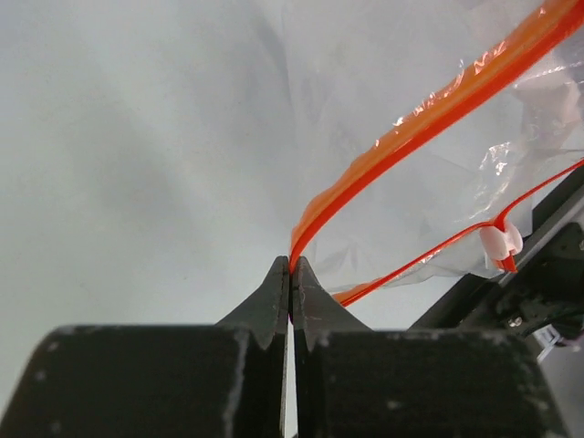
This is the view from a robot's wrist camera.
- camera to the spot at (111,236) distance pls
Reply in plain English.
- From the viewpoint of this photo, the spot at (111,236) is 32.1 cm away.
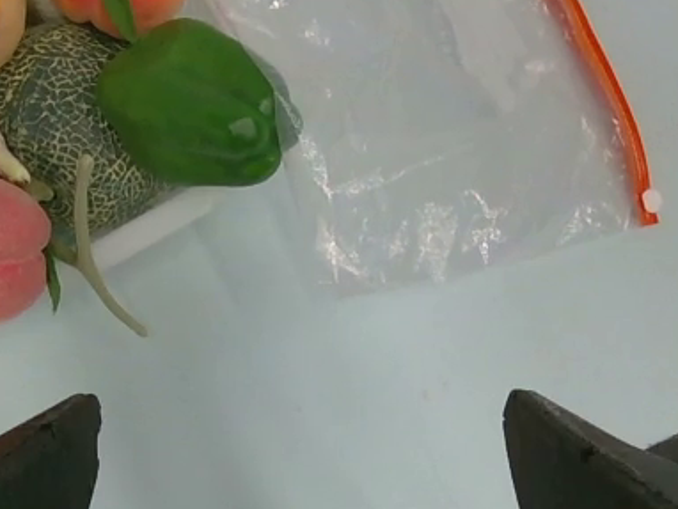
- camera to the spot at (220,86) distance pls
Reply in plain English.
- From the viewpoint of this photo, the spot at (220,86) is 32.3 cm away.
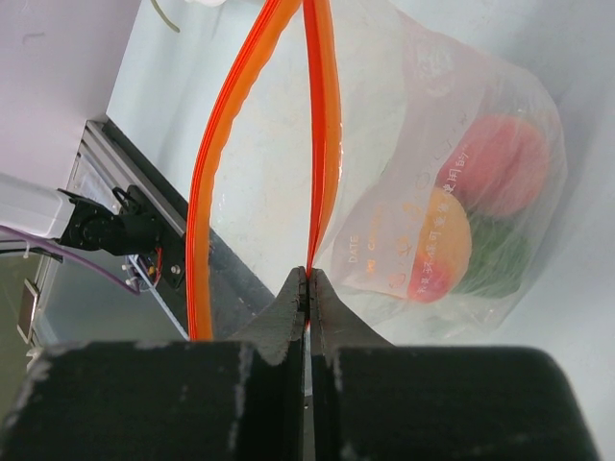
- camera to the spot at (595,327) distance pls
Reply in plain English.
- From the viewpoint of this photo, the spot at (595,327) is 29.0 cm away.
